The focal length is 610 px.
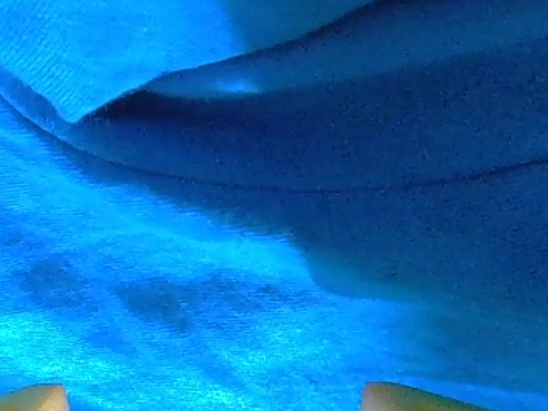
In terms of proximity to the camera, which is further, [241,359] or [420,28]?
[241,359]

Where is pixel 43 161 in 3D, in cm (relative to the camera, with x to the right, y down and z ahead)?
(-3.8, -0.7, 9.5)

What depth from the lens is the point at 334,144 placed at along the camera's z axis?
0.087m

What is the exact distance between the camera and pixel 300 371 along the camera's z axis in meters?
0.107

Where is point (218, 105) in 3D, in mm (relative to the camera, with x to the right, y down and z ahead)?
(-8, -15, 89)

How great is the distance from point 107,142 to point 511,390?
7.7 cm

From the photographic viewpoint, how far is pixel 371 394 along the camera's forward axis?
0.294 feet

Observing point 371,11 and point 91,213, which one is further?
point 91,213

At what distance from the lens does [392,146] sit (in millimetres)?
86

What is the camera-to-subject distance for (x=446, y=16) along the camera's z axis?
0.257ft

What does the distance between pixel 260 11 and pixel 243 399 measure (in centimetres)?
7.0

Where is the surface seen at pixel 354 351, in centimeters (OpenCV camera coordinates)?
(1.3, 2.5, 10.5)

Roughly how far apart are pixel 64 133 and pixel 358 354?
0.199ft

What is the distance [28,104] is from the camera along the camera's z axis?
8.9cm

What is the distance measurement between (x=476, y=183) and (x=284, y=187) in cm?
2.7

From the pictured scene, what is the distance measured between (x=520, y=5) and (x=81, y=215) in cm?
7.2

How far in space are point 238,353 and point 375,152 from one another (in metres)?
0.043

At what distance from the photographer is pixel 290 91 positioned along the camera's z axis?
0.086 metres

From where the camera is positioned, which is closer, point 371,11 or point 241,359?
point 371,11

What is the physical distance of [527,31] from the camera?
0.079 meters

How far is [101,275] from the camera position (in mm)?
105
